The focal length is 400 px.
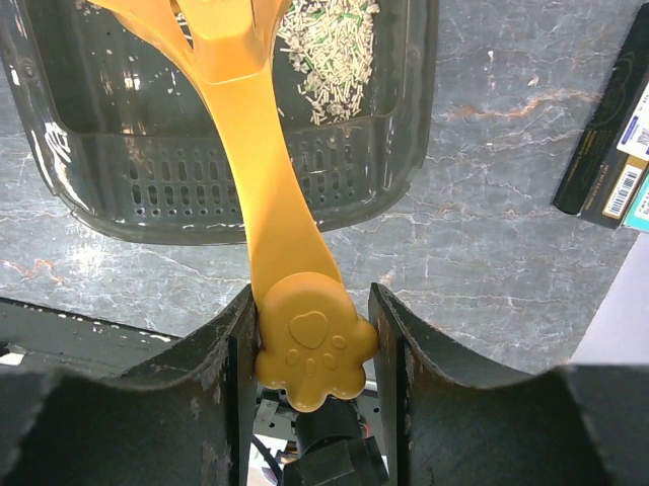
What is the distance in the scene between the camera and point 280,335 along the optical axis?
11.7cm

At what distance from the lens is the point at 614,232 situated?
15.80 inches

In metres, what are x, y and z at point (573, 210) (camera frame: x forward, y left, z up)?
(0.351, -0.224, 0.030)

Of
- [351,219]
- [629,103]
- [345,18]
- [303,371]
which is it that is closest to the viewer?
[303,371]

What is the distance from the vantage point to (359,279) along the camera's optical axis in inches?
14.78

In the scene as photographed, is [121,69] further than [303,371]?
Yes

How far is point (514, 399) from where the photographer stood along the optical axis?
4.6 centimetres

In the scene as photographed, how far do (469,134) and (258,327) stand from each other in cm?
29.7

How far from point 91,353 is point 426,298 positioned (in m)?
0.317

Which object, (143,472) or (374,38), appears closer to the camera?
(143,472)

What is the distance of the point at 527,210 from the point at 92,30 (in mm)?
396

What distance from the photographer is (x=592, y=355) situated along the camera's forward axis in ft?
1.457

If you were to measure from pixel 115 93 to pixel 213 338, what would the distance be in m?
0.279

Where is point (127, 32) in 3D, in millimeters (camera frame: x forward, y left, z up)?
(287, 143, 154)

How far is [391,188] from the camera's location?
0.891 feet

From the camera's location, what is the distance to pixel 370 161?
10.43 inches

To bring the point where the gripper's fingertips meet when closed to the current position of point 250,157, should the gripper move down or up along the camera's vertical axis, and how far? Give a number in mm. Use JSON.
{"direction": "up", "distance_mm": 44}

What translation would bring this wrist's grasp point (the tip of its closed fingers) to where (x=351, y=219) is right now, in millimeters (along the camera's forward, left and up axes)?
(133, -23, 36)

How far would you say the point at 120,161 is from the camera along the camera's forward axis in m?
0.247

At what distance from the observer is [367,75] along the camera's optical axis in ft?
1.049

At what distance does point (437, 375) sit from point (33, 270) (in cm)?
37.0

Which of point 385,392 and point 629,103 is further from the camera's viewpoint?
point 629,103

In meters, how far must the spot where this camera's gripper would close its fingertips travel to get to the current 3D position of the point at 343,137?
0.147

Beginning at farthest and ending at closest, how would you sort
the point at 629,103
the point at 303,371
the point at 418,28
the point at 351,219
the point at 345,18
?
the point at 629,103 → the point at 345,18 → the point at 351,219 → the point at 418,28 → the point at 303,371

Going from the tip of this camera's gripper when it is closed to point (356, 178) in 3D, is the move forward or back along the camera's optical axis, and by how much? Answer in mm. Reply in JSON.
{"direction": "forward", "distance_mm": 120}

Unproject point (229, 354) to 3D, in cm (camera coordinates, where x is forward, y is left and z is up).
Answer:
(9.1, 2.1, -2.6)
